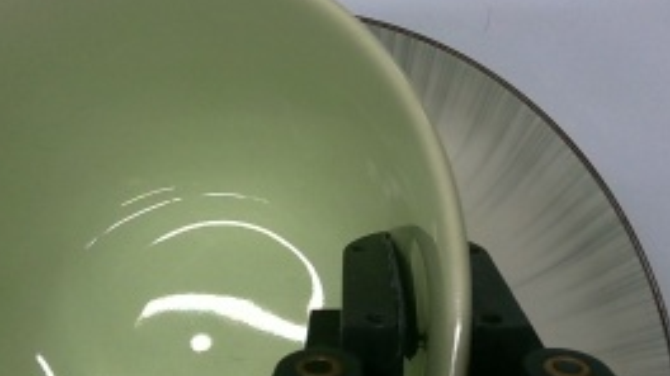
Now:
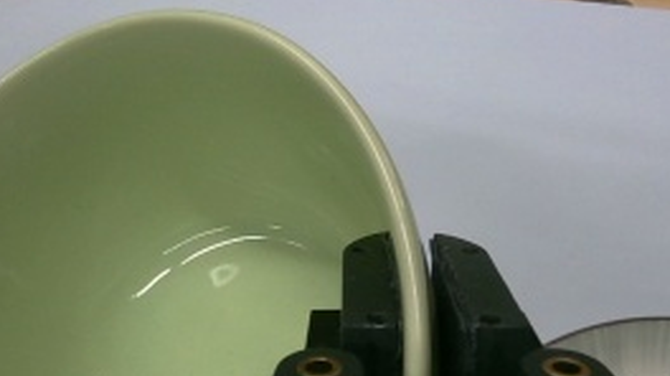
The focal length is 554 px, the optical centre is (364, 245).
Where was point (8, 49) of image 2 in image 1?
out of view
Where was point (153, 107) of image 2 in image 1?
out of view
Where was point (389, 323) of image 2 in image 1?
on the gripper
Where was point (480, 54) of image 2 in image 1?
out of view
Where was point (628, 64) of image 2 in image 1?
out of view
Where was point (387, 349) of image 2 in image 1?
on the gripper
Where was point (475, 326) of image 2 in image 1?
on the gripper
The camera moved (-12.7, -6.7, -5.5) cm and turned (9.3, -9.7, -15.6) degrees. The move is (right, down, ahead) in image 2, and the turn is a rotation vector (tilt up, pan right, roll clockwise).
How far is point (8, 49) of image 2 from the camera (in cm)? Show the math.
In image 1: out of view, so can't triangulate
Estimated depth ≈ 46.8 cm
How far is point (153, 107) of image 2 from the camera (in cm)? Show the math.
In image 1: out of view, so can't triangulate
Estimated depth ≈ 13.8 cm
